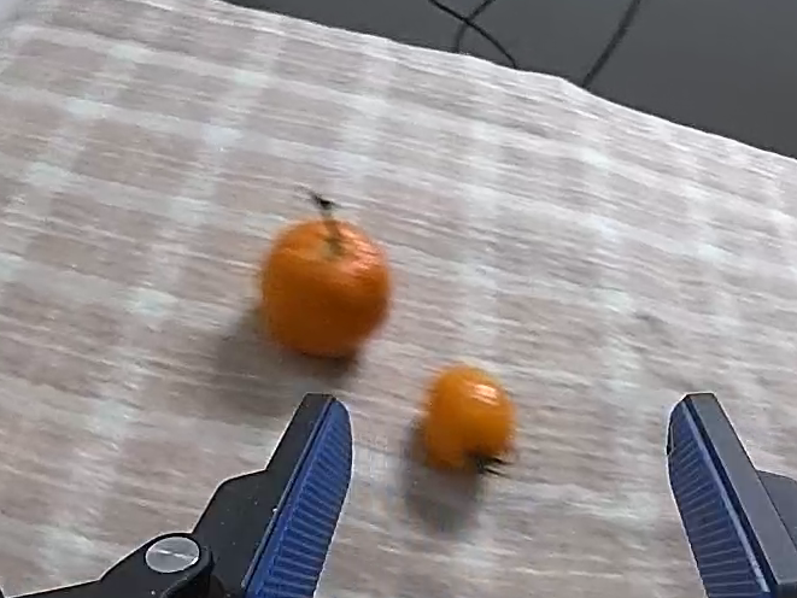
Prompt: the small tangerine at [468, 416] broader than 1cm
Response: Yes.

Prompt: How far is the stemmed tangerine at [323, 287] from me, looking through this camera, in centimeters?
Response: 18

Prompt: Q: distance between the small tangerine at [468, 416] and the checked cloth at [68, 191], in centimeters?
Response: 14

